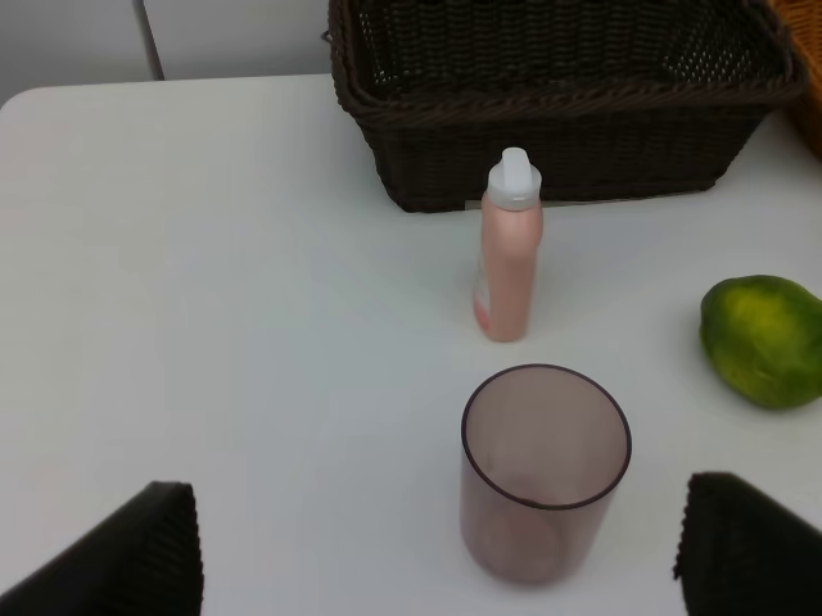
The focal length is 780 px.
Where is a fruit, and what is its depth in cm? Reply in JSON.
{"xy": [760, 333], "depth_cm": 41.2}
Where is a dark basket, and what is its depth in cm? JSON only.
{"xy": [632, 99], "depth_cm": 46.5}
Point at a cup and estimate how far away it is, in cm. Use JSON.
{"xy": [546, 435], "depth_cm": 37.0}
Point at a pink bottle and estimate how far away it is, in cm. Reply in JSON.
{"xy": [511, 208], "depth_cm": 40.8}
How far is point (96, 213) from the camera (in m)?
0.541
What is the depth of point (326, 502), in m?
0.403
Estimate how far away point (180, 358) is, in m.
0.462
